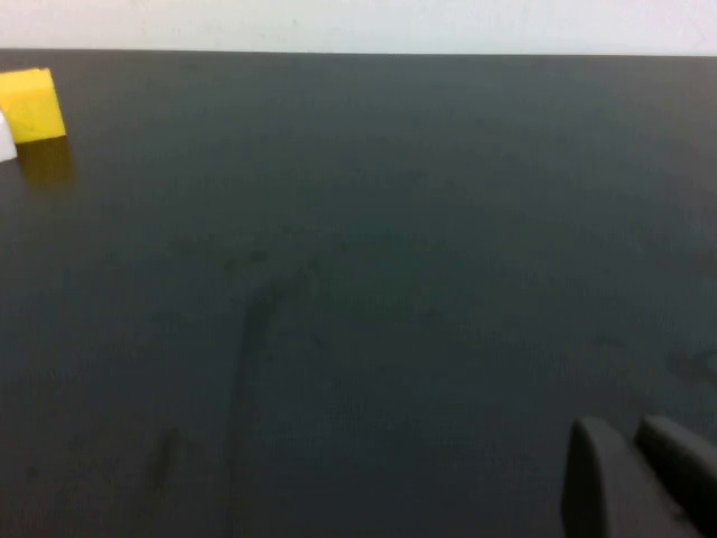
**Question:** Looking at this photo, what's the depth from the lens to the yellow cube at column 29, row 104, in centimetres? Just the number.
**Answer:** 45.5

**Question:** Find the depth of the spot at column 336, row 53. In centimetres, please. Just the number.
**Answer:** 63.3

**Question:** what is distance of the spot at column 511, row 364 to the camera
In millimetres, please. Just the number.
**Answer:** 343

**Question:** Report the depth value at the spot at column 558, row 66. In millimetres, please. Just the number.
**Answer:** 635

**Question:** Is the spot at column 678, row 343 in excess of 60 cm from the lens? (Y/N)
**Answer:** N

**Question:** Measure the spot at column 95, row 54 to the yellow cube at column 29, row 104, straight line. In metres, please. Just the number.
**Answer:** 0.156

